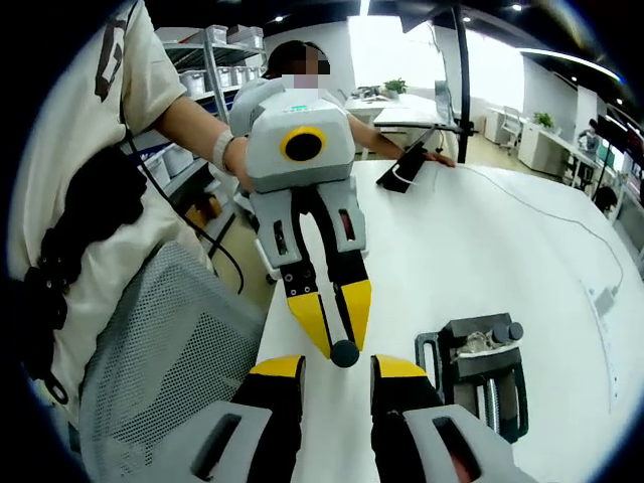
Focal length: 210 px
What distance separates the spot at pixel (396, 377) from the camera?
The spot at pixel (396, 377) sits about 7.8 cm away.

Say the depth of the stopper at pixel (345, 353).
I'd estimate 12.3 cm.

Distance from the spot at pixel (149, 217) to the spot at pixel (336, 228)?
I get 20.1 cm.

